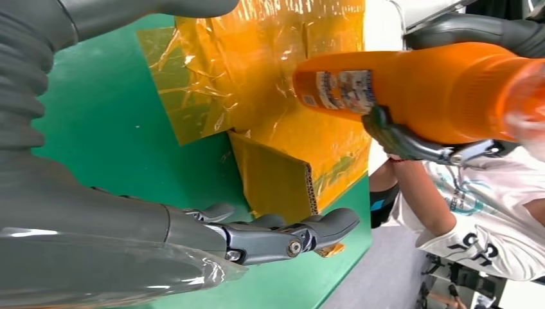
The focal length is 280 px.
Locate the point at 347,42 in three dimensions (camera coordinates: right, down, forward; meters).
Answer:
(0.143, -0.219, 0.522)

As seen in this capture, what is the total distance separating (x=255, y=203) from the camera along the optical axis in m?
0.352

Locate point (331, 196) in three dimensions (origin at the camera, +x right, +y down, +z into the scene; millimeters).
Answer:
(123, 79, 572)

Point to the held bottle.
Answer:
(410,90)

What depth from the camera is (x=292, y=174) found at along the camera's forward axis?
271 millimetres

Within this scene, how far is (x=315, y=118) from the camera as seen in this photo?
47.9 cm

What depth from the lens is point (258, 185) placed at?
330mm

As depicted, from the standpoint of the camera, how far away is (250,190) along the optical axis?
0.347 meters

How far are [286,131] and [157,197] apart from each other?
0.213 metres

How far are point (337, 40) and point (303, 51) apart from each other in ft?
0.349

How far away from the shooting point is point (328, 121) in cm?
51.1

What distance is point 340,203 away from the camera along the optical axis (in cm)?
60.8

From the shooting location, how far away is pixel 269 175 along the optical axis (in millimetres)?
304

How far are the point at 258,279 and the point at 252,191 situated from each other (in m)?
0.172
